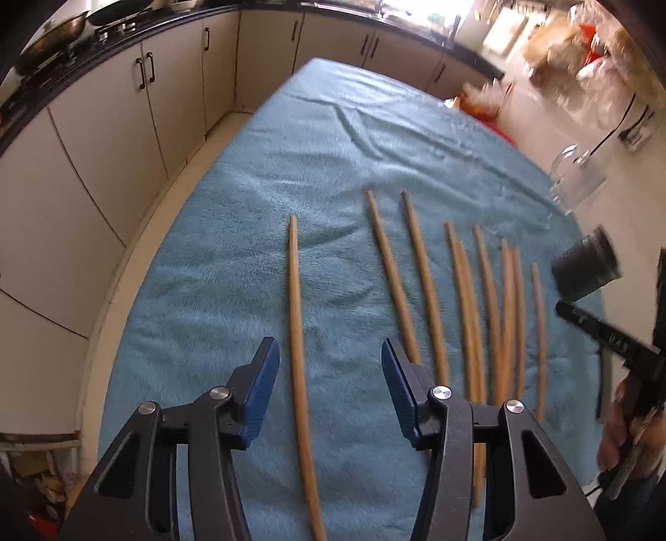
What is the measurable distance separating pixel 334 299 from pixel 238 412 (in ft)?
0.36

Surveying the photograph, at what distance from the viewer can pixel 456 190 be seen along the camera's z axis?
26.4 cm

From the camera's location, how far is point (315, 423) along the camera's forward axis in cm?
13.1

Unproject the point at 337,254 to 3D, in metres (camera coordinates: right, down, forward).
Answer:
(0.005, -0.017, 0.185)

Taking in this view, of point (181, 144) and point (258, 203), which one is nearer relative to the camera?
point (258, 203)

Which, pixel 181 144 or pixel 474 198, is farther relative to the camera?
pixel 181 144

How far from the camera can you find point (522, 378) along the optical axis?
0.582 feet

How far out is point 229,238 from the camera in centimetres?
16.8

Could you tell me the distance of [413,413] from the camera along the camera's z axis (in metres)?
0.07

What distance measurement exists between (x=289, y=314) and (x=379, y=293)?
2.59 inches

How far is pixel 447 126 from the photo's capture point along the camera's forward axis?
1.155 feet

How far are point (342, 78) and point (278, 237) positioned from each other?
0.36 m

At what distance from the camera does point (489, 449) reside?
0.198 ft

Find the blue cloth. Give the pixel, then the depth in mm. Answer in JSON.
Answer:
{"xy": [250, 208], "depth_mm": 182}

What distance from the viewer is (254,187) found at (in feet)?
0.63

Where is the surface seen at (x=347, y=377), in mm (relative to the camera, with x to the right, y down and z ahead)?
(10, 61, 148)

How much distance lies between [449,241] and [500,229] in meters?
0.10
